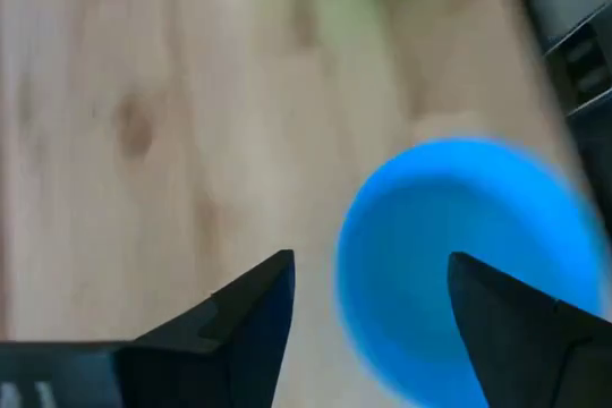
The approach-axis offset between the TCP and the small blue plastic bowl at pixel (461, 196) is 9.6cm.
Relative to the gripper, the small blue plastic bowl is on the right.
